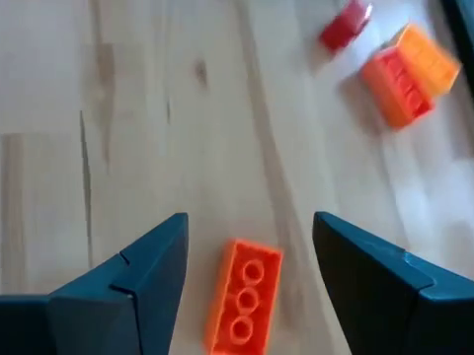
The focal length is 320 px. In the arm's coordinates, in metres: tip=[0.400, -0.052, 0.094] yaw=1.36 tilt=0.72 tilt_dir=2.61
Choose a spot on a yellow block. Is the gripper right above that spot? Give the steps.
Yellow block: pixel (434, 67)
Spot straight below the gripper: (202, 253)
Offset right in the picture ~ 0.203 m
Offset up in the picture ~ 0.164 m
Picture right, in the arm's axes = (cos(yaw), sin(yaw)) = (cos(1.36), sin(1.36)) = (0.209, 0.978)
Picture up, in the arm's axes = (-sin(yaw), cos(yaw)) = (-0.978, 0.209)
Move = offset right * picture right + offset up * picture up = 0.203 * (0.209, 0.978) + 0.164 * (-0.978, 0.209) = (-0.118, 0.233) m
Target = tip + move = (0.400, -0.052) + (-0.118, 0.233) = (0.282, 0.181) m
Distance to move = sqrt((-0.118)**2 + 0.233**2) = 0.261 m
Lined up (within 0.02 m)? 0.261 >= 0.02, so no
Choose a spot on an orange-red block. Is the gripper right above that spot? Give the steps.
Orange-red block: pixel (237, 326)
Spot straight below the gripper: (202, 253)
Offset right in the picture ~ 0.018 m
Offset up in the picture ~ -0.041 m
Picture right, in the arm's axes = (cos(yaw), sin(yaw)) = (cos(1.36), sin(1.36)) = (0.209, 0.978)
Picture up, in the arm's axes = (-sin(yaw), cos(yaw)) = (-0.978, 0.209)
Move = offset right * picture right + offset up * picture up = 0.018 * (0.209, 0.978) + (-0.041) * (-0.978, 0.209) = (0.044, 0.009) m
Target = tip + move = (0.400, -0.052) + (0.044, 0.009) = (0.444, -0.043) m
Distance to move = sqrt(0.044**2 + 0.009**2) = 0.045 m
Lined up (within 0.02 m)? 0.045 >= 0.02, so no
